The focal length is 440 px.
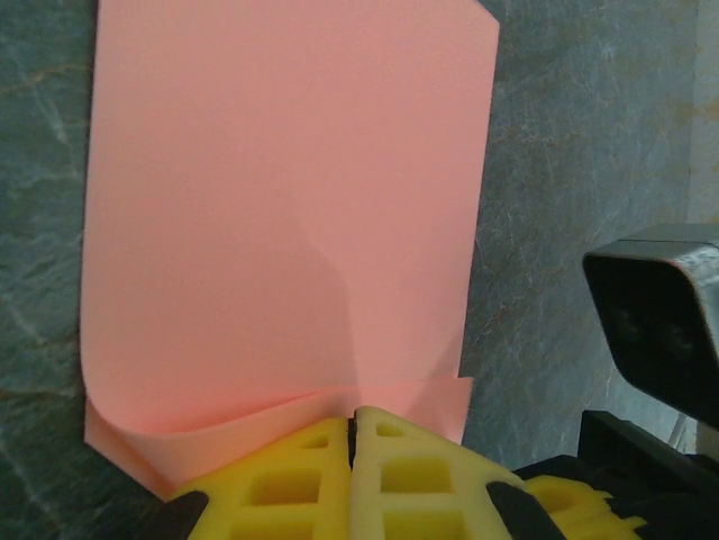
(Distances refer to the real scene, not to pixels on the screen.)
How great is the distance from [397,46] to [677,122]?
1.442ft

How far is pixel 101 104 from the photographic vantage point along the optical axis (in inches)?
2.37

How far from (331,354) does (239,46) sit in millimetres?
61

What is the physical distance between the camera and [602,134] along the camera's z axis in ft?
0.773

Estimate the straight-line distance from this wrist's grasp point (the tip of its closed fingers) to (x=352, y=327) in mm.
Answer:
23

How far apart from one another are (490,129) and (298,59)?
0.264 feet

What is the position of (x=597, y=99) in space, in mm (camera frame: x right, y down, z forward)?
(125, -88, 226)

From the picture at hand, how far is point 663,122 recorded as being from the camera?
0.363 metres

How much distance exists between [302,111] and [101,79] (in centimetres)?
3.6

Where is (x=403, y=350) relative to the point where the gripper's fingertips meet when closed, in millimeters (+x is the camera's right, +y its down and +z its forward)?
(12, -14, 20)

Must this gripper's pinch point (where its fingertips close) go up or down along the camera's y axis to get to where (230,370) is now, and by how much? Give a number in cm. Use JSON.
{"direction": "up", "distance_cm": 1.7}

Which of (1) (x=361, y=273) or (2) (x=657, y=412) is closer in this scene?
(1) (x=361, y=273)

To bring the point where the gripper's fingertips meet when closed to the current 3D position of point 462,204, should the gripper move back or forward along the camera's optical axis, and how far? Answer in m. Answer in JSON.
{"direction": "forward", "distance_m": 0.039}

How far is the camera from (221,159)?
7.4 centimetres

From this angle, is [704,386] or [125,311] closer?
[125,311]

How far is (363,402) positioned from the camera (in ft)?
0.338

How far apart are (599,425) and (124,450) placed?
0.143 metres

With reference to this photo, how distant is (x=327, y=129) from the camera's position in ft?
0.298

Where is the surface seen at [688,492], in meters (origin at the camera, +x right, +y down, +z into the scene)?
(0.086, 0.057, 0.113)

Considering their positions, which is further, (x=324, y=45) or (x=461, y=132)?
(x=461, y=132)

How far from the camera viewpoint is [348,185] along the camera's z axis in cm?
9.6

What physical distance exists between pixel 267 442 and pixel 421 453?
28 millimetres

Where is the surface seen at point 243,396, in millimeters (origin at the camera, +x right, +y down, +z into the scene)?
(-20, 22, 79)

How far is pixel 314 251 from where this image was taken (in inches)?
3.52

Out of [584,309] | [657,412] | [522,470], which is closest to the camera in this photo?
[522,470]

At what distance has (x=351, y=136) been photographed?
0.315ft

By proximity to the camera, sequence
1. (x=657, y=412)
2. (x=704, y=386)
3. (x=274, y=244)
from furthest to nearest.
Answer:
(x=657, y=412)
(x=704, y=386)
(x=274, y=244)
